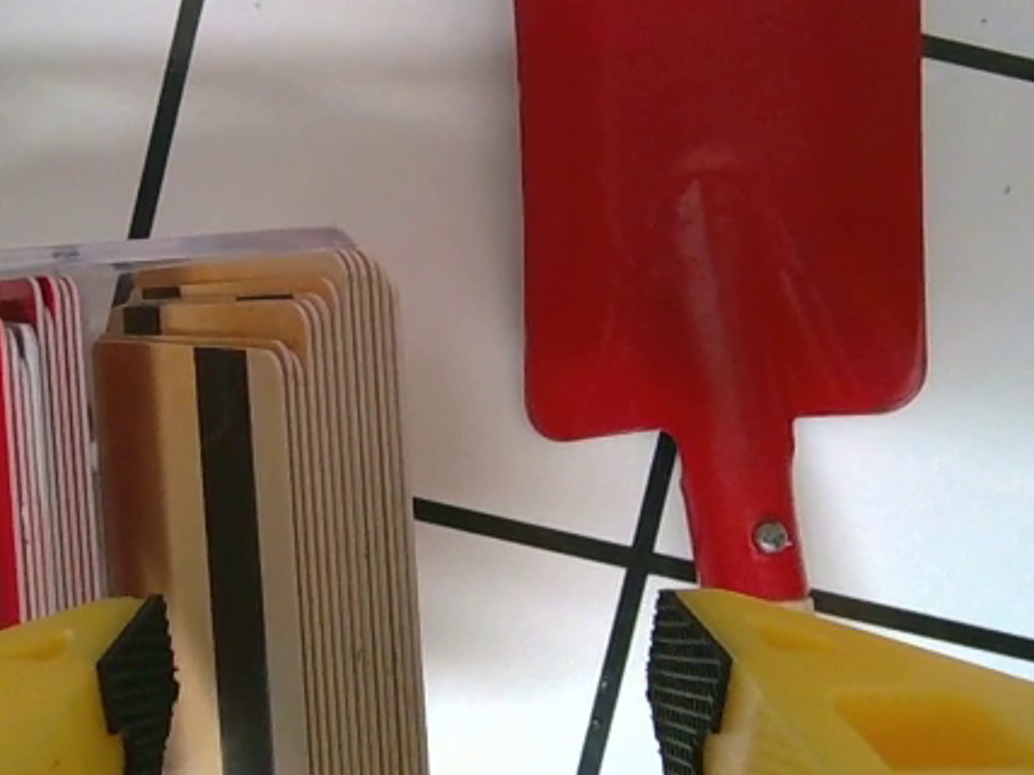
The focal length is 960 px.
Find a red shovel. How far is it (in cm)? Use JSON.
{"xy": [718, 35], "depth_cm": 15.4}
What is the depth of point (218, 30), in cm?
16.9
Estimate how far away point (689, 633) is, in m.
0.083
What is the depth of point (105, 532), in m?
0.111
